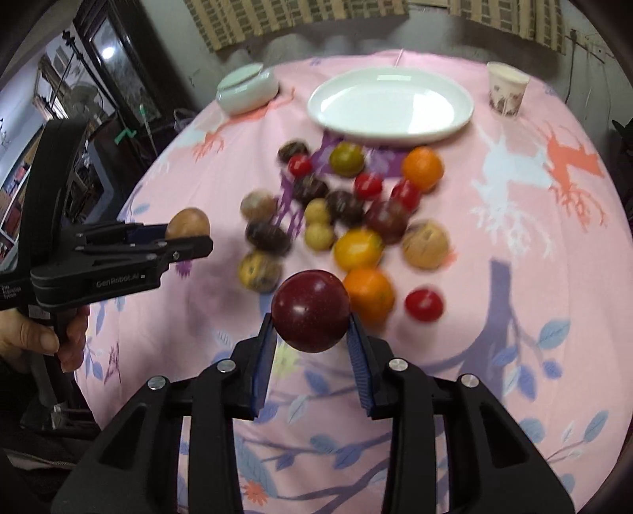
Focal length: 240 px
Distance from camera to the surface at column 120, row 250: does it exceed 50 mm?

Yes

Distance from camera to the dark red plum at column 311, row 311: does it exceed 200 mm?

No

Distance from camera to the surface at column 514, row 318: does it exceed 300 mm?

No

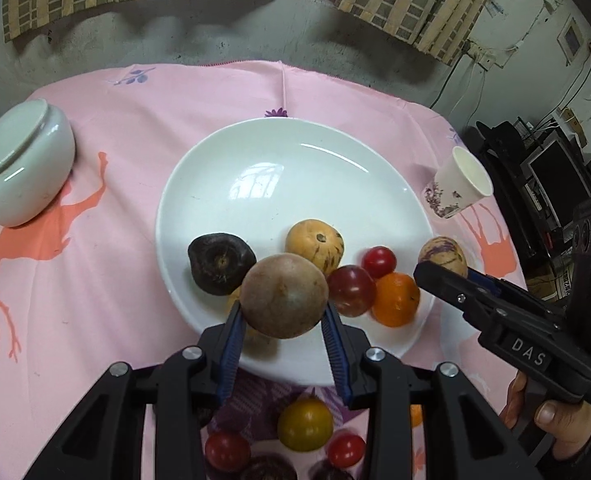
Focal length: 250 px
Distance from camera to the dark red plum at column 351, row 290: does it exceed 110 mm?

Yes

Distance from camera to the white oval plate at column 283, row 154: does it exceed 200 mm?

Yes

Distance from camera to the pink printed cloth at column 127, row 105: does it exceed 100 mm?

Yes

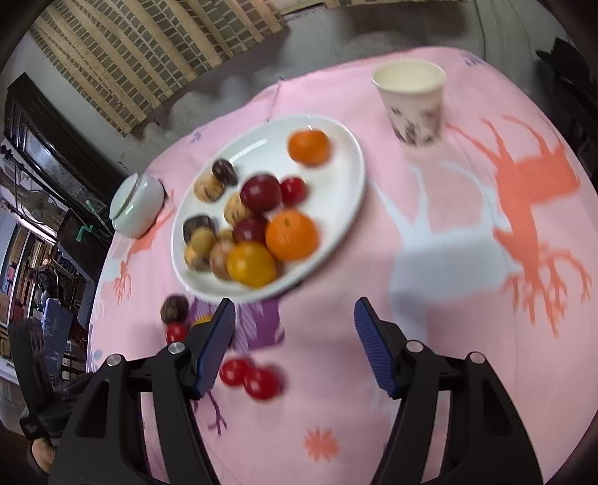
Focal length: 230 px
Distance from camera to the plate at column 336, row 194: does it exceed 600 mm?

No

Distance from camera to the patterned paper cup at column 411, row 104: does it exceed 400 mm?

No

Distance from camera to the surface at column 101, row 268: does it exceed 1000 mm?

Yes

